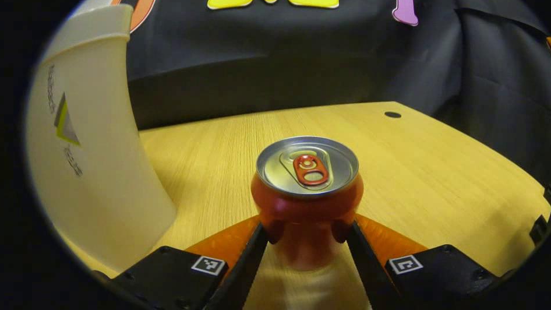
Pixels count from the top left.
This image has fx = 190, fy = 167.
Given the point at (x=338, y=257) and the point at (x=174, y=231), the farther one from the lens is the point at (x=174, y=231).
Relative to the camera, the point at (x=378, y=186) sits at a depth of 226 mm.
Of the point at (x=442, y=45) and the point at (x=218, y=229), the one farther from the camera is the point at (x=442, y=45).
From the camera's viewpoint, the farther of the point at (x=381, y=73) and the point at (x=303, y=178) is the point at (x=381, y=73).
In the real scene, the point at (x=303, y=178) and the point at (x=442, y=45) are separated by 831 mm, point to point.
